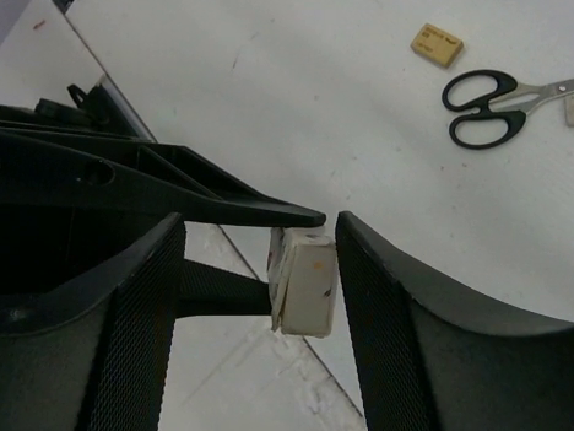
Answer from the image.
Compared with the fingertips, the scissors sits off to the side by 176 mm to the right.
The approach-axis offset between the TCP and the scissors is 173 mm.
